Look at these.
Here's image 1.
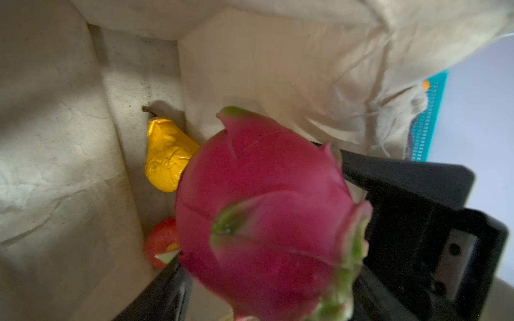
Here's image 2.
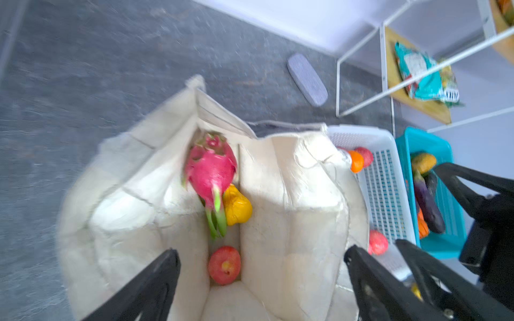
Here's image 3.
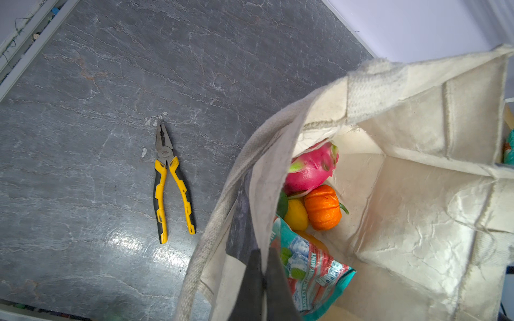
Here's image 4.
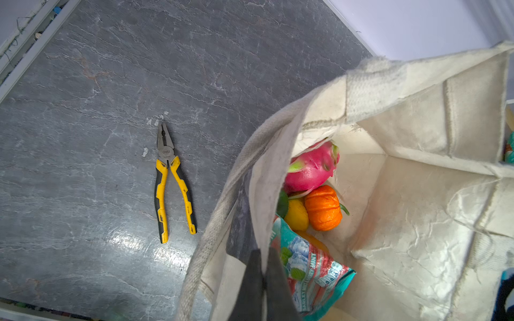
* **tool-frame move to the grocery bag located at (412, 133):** 0.154 m to the right; 0.028 m up; 0.108 m forward.
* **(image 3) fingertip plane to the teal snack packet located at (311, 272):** 0.063 m.
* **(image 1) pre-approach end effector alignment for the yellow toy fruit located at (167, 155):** 0.098 m to the left; 0.003 m up.
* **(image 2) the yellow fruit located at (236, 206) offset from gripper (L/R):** 0.040 m to the left.
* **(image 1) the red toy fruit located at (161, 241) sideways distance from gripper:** 0.117 m to the left.
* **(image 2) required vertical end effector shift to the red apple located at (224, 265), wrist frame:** 0.227 m down.
